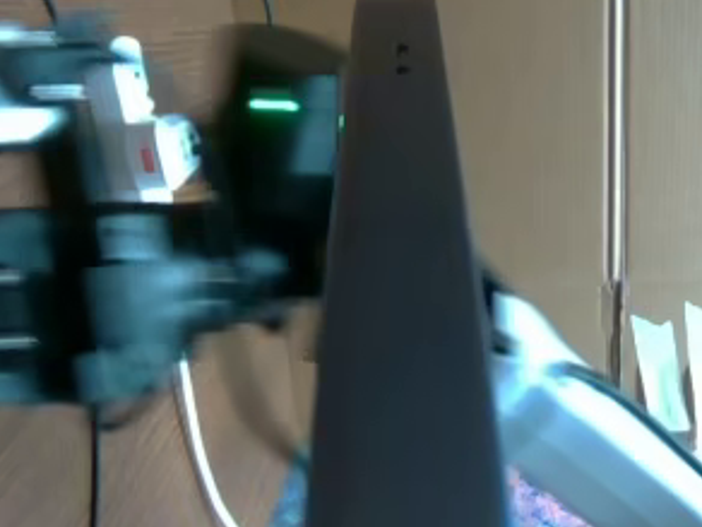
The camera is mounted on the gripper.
(1) Need depth of the spot at pixel (688, 164) from the camera.
Solution: Roughly 92.2 centimeters.
(2) is the phone @ (405, 364) closer than 4.4 centimeters to the camera
Solution: No.
(3) Given 70 centimeters, is the spot at pixel (294, 75) nearer the camera than that?
Solution: Yes.
(4) Under 18 centimeters from the camera, the spot at pixel (325, 138)?
Solution: No.
(5) The spot at pixel (20, 232) and the spot at pixel (352, 388): which is further from the camera?
Solution: I think the spot at pixel (20, 232).
(6) When you look at this photo, can you tell me which of the two, the spot at pixel (116, 104) or the spot at pixel (284, 273), is positioned farther away from the camera that took it?
Solution: I think the spot at pixel (116, 104).
(7) Next, the distance between the phone @ (405, 364) and the spot at pixel (116, 104).
Solution: 54.0 centimeters or so.
